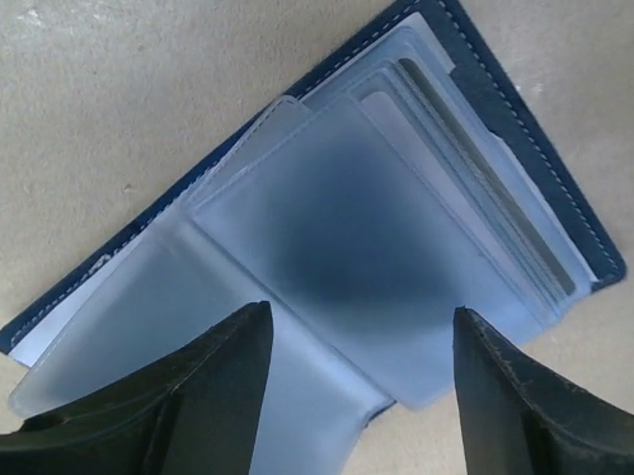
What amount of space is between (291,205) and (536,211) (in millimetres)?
67

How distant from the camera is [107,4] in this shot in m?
0.131

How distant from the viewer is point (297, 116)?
129 millimetres

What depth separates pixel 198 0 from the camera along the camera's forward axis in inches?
5.09

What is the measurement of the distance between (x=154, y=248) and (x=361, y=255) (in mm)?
54

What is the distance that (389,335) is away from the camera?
157 millimetres

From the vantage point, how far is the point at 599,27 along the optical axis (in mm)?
125

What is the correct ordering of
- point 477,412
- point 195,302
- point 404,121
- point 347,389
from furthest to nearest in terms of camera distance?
point 347,389 → point 195,302 → point 404,121 → point 477,412

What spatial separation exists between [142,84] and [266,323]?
6.7 centimetres

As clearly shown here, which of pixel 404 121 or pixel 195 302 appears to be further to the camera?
pixel 195 302

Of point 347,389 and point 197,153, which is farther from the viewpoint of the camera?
point 347,389

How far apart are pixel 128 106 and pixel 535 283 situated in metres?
0.122

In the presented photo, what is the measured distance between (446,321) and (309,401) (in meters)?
0.051

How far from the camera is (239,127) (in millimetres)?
144

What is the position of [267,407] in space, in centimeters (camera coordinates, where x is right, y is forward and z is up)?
(-1.4, 16.4, -5.0)

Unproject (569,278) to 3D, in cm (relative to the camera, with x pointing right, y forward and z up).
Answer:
(7.6, 15.7, -1.3)

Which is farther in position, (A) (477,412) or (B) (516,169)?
(B) (516,169)

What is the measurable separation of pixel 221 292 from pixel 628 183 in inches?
4.65

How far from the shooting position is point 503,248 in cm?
14.8

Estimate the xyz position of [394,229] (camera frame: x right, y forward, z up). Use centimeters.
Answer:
(2.0, 14.2, 0.2)

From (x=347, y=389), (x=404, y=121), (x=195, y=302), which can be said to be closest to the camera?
(x=404, y=121)

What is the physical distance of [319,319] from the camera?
0.513 feet

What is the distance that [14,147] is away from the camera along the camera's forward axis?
0.151 m
